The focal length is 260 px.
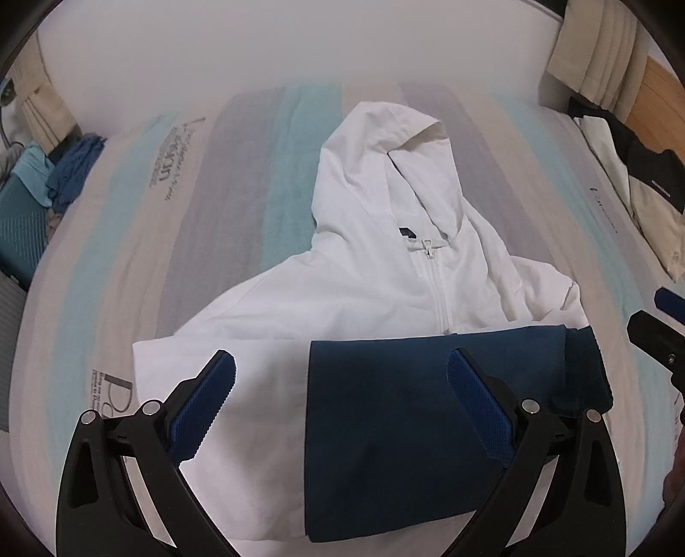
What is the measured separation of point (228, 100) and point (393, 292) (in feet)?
2.056

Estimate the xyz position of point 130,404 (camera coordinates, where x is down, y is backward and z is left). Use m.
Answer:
(0.148, -0.222, 0.254)

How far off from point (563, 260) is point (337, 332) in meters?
0.379

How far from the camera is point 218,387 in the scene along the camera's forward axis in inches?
3.57

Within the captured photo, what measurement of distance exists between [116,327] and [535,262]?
0.587m

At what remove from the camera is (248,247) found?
0.336 m

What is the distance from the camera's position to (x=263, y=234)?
34.5cm

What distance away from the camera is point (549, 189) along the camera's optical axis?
1.293 ft

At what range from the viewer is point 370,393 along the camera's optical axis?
194 millimetres

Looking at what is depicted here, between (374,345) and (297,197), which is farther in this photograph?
(297,197)

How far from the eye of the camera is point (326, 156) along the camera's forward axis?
375 mm

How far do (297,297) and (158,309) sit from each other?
0.659 feet

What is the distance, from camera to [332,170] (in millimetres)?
357

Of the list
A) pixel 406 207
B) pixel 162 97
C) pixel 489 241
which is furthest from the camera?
pixel 162 97

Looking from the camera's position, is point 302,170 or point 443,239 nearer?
point 443,239

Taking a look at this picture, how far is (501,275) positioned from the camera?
0.283m

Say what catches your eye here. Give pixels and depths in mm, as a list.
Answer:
- dark blue sleeve (411, 429): 174 mm
- striped sheet (240, 180): 398 mm
- white zip hoodie (377, 274): 284 mm

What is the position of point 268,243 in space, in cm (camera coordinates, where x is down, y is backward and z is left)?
(-5.1, -33.7, 9.3)
